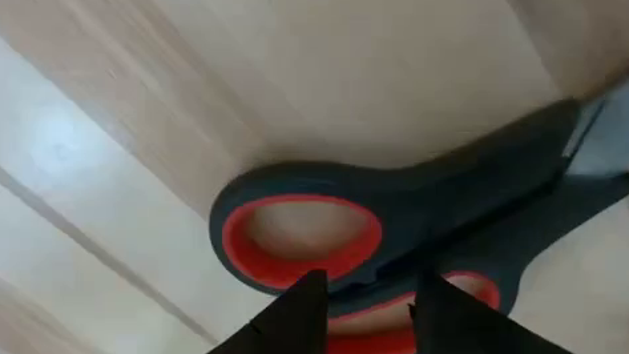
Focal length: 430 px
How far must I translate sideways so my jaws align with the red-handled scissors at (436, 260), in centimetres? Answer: That's 1.3 cm right.
